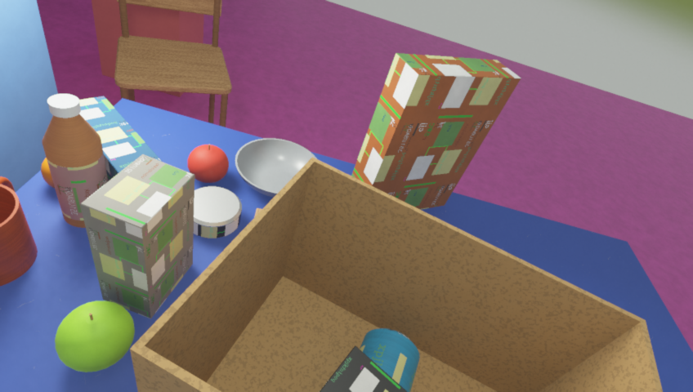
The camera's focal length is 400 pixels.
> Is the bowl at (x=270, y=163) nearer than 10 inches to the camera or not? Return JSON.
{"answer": false}
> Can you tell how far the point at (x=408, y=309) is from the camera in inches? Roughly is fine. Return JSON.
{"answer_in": 20}
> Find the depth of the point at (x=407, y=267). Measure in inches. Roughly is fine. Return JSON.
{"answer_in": 19}
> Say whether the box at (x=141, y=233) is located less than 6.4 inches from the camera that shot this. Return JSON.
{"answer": false}
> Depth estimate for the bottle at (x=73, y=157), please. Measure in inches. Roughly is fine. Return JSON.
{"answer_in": 19}
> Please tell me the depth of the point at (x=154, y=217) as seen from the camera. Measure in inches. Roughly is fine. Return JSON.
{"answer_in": 16}
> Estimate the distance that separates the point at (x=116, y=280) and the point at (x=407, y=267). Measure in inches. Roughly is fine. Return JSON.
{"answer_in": 13}
